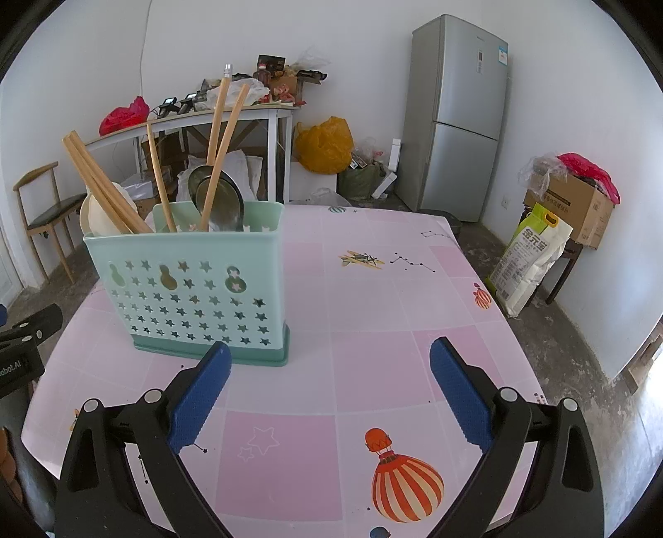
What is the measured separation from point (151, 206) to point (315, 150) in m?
1.093

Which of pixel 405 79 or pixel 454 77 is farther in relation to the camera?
pixel 405 79

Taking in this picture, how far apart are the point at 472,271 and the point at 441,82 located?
1578mm

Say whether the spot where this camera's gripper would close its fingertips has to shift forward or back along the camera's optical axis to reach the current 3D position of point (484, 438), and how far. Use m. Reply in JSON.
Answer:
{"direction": "back", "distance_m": 0.074}

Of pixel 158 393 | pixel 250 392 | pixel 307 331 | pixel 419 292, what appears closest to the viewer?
pixel 158 393

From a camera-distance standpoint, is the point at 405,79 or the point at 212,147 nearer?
the point at 212,147

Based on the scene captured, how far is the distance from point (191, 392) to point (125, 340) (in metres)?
0.261

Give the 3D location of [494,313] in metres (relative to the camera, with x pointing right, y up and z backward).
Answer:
(0.245, -0.059, -0.316)

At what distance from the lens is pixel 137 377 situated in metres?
0.195

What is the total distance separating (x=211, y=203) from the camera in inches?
6.92

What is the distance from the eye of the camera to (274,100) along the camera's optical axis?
1.434 meters

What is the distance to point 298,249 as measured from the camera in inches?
16.39

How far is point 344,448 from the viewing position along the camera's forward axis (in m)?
0.173

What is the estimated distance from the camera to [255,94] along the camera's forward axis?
813mm

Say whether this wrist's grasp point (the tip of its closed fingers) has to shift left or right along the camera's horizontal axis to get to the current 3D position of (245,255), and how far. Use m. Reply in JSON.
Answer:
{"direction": "left", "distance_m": 0.057}

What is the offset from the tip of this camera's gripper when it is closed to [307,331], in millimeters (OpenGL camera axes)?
(-25, -28, -150)

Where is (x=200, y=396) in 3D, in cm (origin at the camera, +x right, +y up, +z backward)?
(-4.4, -4.3, -7.3)

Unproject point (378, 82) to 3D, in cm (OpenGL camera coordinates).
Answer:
(41.8, 158.5, -165.4)

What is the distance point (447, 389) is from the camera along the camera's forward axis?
87 mm

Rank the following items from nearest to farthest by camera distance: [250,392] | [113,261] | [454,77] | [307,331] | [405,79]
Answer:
1. [113,261]
2. [250,392]
3. [307,331]
4. [454,77]
5. [405,79]

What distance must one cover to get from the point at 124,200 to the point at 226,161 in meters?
1.439

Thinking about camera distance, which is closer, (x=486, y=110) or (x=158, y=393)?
(x=158, y=393)

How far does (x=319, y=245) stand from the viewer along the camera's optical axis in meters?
0.435

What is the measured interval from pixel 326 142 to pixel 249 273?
5.436ft

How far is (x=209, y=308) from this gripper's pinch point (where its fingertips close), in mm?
118

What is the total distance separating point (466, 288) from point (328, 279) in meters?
0.216

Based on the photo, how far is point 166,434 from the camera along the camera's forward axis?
0.050 metres
